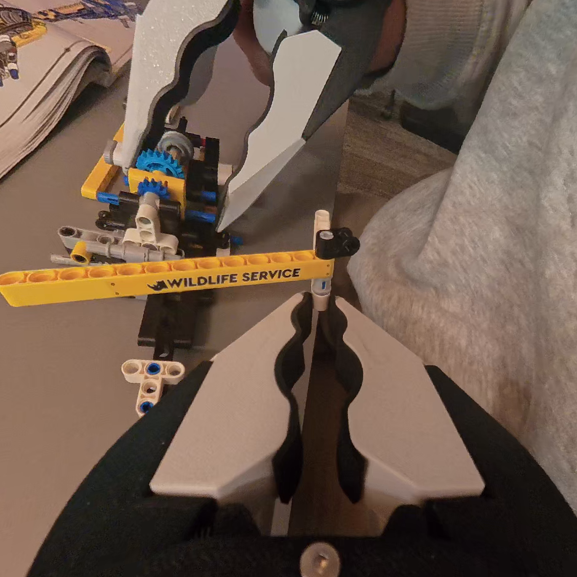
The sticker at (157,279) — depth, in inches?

4.8

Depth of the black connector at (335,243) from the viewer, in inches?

4.7

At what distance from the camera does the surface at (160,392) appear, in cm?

14.3

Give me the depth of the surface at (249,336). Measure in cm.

10.9

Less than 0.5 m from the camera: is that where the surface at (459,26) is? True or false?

true

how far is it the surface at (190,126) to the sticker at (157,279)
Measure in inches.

8.5

